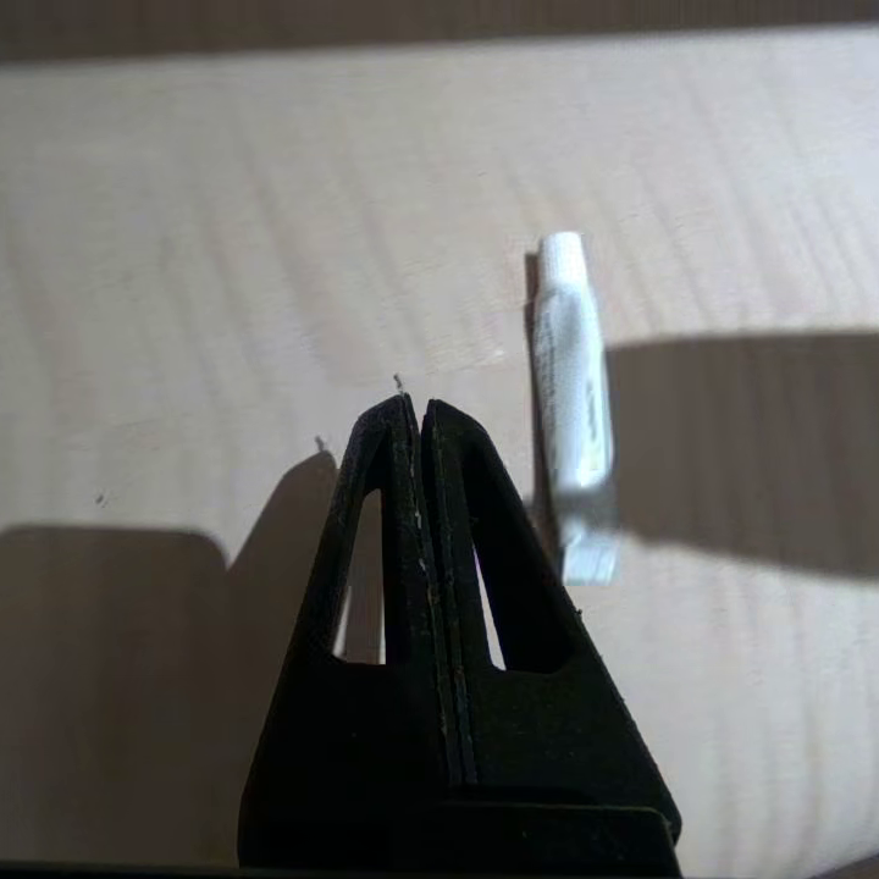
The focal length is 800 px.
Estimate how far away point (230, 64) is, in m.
0.170
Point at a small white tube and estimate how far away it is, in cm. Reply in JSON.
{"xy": [567, 327], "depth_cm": 16.8}
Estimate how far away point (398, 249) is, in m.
0.171
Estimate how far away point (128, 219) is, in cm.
16.0
